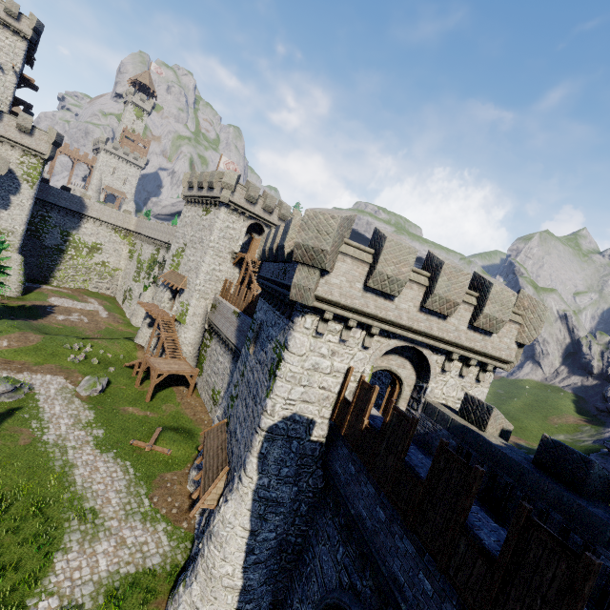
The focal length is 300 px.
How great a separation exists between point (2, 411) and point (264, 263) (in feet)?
67.0

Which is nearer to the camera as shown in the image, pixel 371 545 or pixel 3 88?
pixel 371 545

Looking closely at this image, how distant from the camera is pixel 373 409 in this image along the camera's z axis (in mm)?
11328

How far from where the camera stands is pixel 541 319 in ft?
42.5

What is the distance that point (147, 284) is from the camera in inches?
1891

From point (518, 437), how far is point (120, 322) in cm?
7092

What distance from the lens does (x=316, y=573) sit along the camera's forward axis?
10.9m

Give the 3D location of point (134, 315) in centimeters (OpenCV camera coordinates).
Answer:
(-2658, 156, 4766)

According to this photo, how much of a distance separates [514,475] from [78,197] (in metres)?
65.2

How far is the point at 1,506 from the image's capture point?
571 inches

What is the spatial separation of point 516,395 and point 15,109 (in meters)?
143

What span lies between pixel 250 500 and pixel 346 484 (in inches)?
151

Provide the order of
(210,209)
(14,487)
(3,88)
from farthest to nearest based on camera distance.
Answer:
(3,88), (210,209), (14,487)

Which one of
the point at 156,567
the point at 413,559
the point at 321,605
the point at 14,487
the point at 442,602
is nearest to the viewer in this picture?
the point at 442,602

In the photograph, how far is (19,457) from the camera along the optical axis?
17.5 meters

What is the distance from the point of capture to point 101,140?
78.7m

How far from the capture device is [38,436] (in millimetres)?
19594

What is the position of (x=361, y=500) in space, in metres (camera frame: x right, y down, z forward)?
(1.70, 5.87, 9.14)

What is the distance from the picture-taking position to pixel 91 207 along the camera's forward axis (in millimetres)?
52656

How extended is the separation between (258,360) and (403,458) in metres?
8.53

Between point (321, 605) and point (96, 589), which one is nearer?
point (321, 605)

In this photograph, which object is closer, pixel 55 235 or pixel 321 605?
pixel 321 605

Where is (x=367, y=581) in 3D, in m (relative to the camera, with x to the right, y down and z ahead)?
(1.77, 7.84, 8.63)
